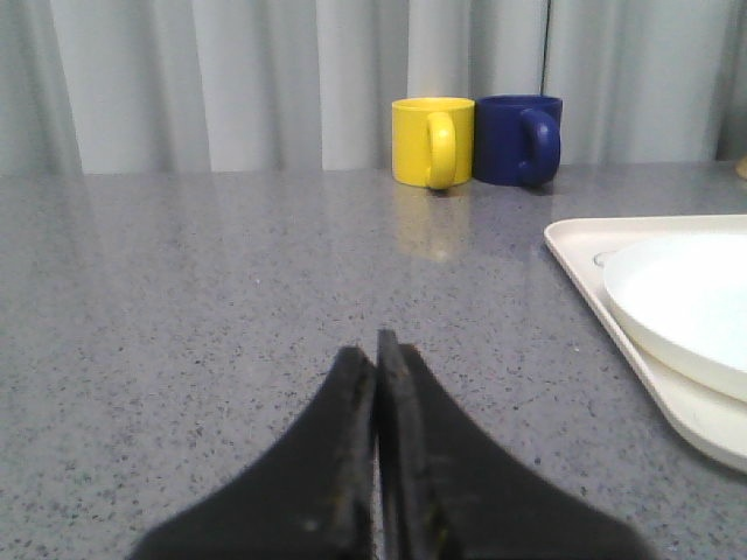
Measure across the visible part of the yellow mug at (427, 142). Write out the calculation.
Actual size ≈ 8.3 cm
Edges: (392, 142), (472, 142)
Size in the image = 472 - 392 = 80 px
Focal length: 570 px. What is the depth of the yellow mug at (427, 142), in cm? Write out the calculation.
Distance from the camera = focal length * actual size / size in the image = 570 * 8.3 / 80 = 59.1 cm
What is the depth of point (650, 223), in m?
0.45
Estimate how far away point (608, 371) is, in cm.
28.2
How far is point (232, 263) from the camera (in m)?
0.42
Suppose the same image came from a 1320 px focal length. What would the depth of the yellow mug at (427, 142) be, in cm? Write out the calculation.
Distance from the camera = focal length * actual size / size in the image = 1320 * 8.3 / 80 = 137.0 cm
